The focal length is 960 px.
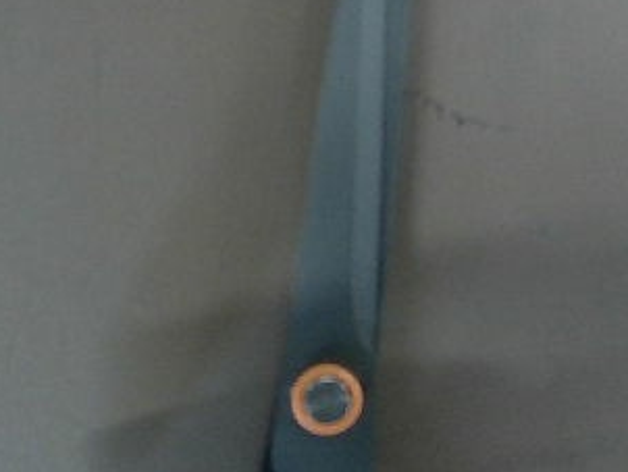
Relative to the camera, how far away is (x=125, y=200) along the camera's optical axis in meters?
0.146

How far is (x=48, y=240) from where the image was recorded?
14.6cm

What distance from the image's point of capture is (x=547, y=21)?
0.143 metres

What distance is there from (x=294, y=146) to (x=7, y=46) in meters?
0.045

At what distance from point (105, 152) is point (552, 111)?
68 mm

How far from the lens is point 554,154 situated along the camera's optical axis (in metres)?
0.147

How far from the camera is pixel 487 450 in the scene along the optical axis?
0.517ft

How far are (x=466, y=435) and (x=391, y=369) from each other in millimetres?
16

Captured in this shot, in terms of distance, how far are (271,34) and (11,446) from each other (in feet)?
0.252

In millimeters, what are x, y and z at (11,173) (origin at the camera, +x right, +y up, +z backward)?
(-46, 9, -144)

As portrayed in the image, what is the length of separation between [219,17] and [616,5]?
59 millimetres

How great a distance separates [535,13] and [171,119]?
0.056 metres

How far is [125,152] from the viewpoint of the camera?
0.144m

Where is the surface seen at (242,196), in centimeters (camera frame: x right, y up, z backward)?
(-1.1, 0.6, -14.6)

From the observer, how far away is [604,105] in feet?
0.480

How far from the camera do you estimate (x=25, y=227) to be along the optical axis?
14.6cm

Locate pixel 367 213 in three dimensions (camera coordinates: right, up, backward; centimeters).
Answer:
(0.8, 0.3, -14.4)

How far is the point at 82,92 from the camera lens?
0.142m
